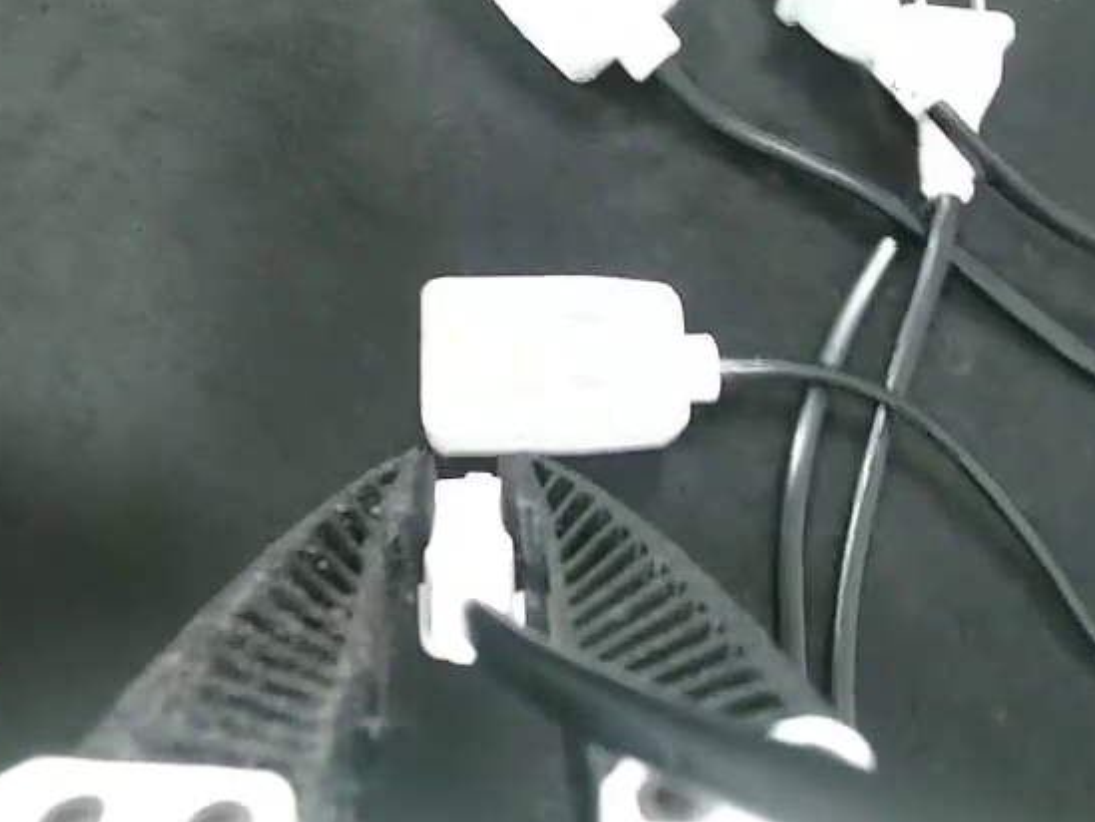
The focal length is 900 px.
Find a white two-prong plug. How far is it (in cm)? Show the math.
Location: (465, 571)
Endpoints: (423, 568), (515, 568)
Apparent size = 515 - 423 = 92 px
Physical size ~ 1.2 cm
Distance from the camera = focal length * physical size / apparent size = 900 * 1.2 / 92 = 11.7 cm
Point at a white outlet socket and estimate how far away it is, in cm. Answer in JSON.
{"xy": [551, 366], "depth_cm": 16.5}
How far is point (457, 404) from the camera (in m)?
0.164
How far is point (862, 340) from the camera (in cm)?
18.9
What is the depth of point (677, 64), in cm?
19.2
